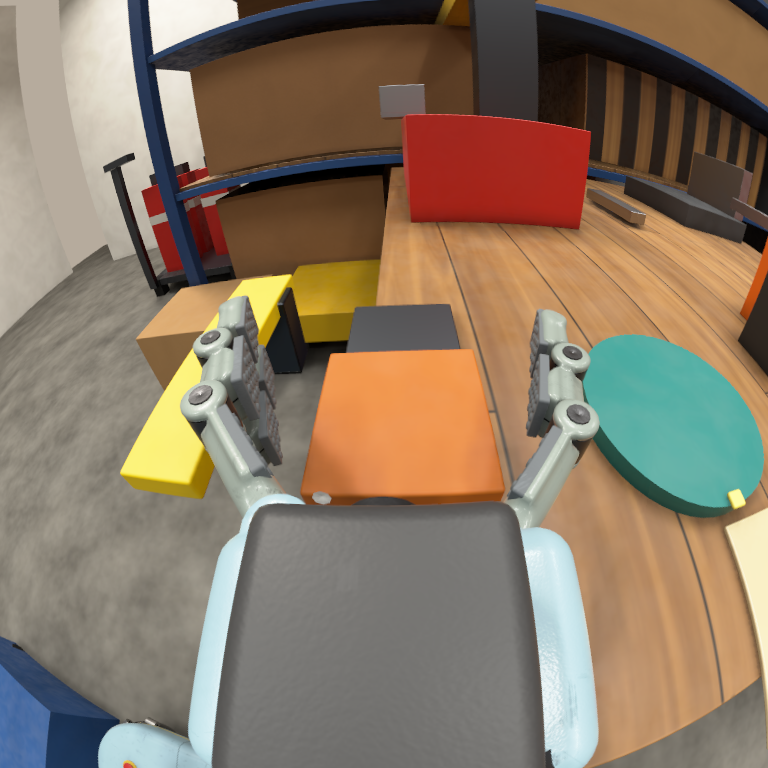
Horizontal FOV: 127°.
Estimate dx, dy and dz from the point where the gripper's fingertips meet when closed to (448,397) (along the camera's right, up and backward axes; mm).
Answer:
(29, -30, -36)

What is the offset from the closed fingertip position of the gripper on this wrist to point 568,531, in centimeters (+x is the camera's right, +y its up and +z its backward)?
(10.6, -11.2, -3.2)

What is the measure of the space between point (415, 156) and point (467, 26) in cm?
128.2

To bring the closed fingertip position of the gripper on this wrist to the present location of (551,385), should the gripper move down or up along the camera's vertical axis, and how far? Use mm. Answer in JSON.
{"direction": "down", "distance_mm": 23}

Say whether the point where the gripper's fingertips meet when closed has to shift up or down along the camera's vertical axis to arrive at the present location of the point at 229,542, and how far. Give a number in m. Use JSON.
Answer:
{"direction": "down", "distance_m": 0.053}

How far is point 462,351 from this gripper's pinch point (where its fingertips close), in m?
0.077

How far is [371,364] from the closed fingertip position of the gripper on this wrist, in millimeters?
63

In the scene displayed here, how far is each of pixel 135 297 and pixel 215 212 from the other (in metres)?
1.194

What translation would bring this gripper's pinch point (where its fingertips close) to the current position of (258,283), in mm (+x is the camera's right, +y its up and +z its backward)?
(-115, 65, -138)

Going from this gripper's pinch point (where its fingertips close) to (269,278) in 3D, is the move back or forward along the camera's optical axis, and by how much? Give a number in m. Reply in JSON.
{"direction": "forward", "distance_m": 0.143}

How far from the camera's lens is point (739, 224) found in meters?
0.658

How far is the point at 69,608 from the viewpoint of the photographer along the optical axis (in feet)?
2.367

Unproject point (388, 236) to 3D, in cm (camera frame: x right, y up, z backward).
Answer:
(0.8, 25.1, -55.5)

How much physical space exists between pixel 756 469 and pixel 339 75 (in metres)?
1.816

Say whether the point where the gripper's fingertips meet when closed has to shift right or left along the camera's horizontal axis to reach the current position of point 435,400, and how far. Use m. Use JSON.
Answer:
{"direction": "right", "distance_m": 0.022}

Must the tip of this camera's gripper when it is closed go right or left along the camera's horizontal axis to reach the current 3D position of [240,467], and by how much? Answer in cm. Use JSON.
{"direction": "left", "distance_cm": 3.7}

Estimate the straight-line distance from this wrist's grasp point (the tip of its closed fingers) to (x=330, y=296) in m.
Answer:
1.424

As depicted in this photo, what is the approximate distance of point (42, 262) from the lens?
11.730ft

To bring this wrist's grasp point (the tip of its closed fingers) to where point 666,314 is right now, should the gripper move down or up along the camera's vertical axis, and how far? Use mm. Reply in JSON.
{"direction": "up", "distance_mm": 69}

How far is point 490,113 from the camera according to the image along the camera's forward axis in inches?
32.75
